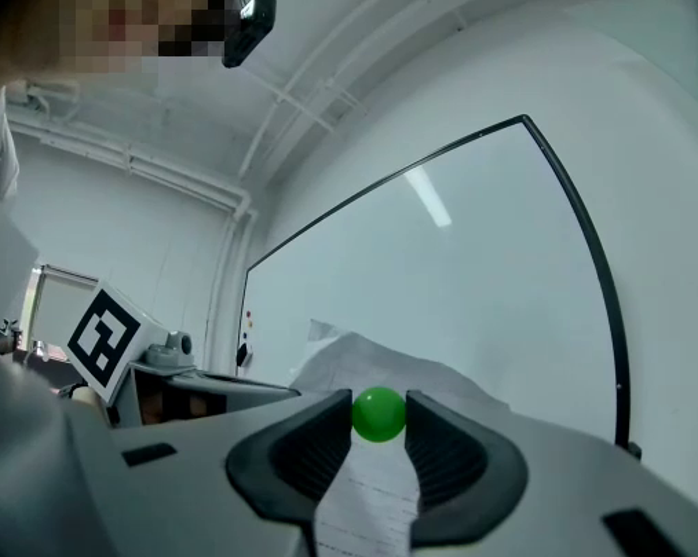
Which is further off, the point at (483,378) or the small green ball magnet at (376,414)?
the point at (483,378)
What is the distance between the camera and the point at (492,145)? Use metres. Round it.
0.30 m
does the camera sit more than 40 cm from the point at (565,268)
no
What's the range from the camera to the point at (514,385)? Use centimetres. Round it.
20 cm
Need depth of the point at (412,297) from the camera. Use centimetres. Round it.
34 cm
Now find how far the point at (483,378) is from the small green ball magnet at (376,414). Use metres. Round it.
0.22 m
